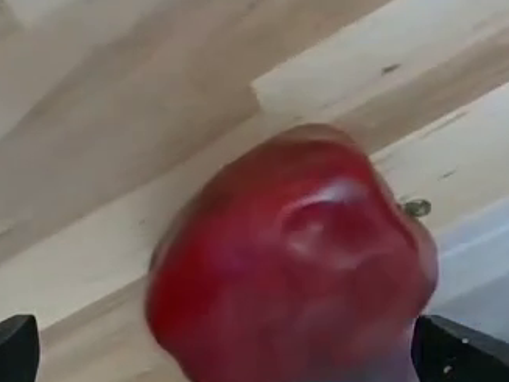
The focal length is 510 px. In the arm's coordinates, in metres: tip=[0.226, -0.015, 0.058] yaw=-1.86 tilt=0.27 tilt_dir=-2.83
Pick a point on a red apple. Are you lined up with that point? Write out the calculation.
Red apple: at (288, 258)
Spot straight below the gripper: (211, 280)
Offset right in the image: about 0.019 m
Offset up in the image: about 0.008 m
Image right, in the arm's axes = (cos(yaw), sin(yaw)) = (cos(-1.86), sin(-1.86)) = (-0.285, -0.958)
Image up, in the arm's axes = (-sin(yaw), cos(yaw)) = (0.958, -0.285)
Move = offset right * image right + offset up * image up = 0.019 * (-0.285, -0.958) + 0.008 * (0.958, -0.285) = (0.002, -0.020) m
New position = tip + move = (0.226, -0.015) + (0.002, -0.020) = (0.228, -0.035) m
Distance to move = sqrt(0.002^2 + (-0.020)^2) = 0.02010 m
Lined up (within 0.02 m)? 0.02010 >= 0.02, so no
